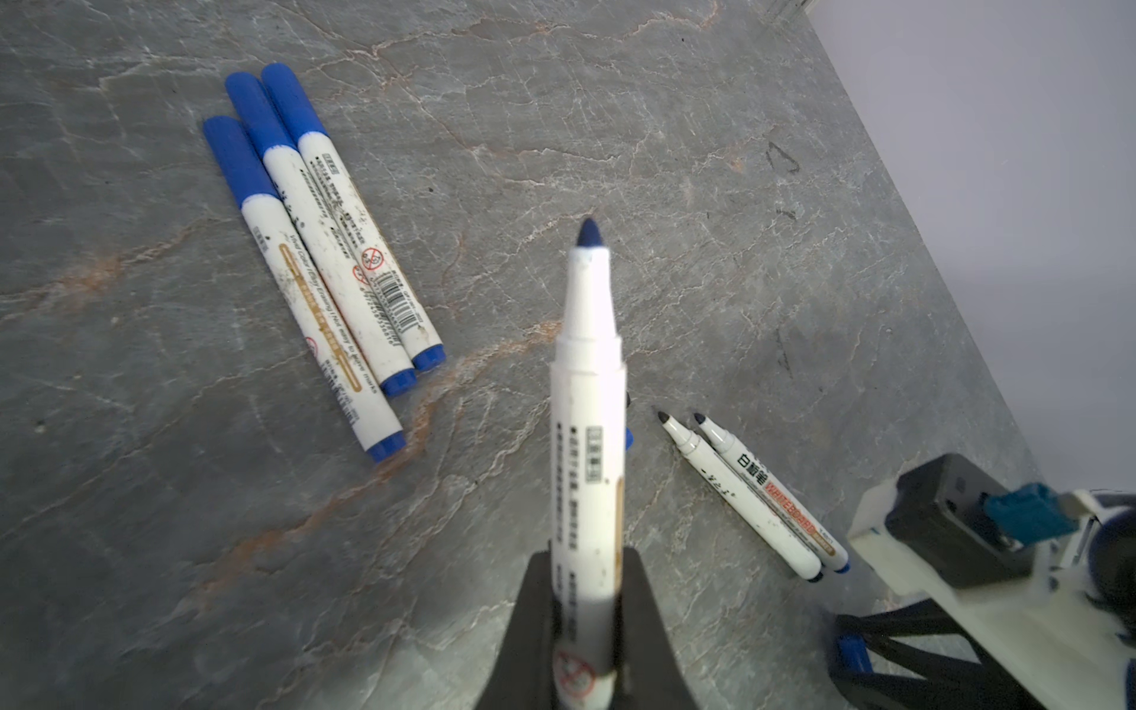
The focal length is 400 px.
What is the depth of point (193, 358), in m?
0.135
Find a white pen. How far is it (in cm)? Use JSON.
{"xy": [739, 457], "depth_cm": 22.0}
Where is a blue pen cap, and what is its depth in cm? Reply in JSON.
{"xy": [242, 84], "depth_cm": 16.0}
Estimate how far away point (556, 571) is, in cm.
6.7
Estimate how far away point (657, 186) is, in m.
0.278
